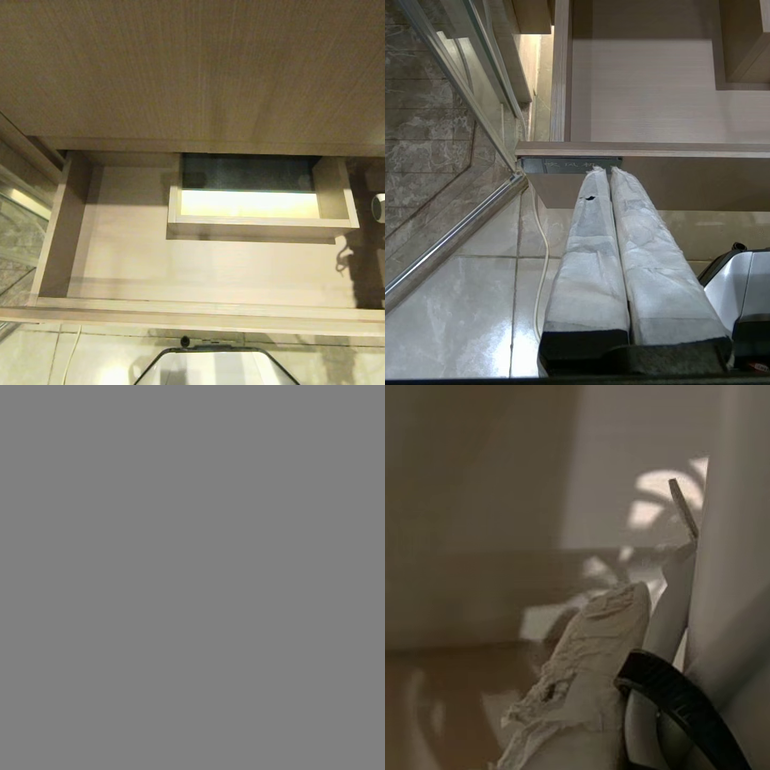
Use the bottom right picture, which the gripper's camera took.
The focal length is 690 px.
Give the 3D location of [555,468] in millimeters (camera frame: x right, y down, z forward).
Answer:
(-7, -39, 265)

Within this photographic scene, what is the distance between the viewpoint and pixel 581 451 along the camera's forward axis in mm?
263

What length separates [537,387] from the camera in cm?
24.5

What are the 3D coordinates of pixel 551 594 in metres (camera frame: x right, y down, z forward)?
(-0.010, 0.008, 0.303)

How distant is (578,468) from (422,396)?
58 millimetres

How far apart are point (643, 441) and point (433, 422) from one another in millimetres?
73

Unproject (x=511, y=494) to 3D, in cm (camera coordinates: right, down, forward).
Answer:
(-2.3, -3.0, 26.8)

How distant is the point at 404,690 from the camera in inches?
12.01

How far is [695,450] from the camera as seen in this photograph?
27.2 cm

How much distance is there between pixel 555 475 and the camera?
26.7 cm

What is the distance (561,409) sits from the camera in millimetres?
251

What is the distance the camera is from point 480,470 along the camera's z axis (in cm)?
26.0

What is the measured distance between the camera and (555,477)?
0.267m

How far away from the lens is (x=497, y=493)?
10.53 inches
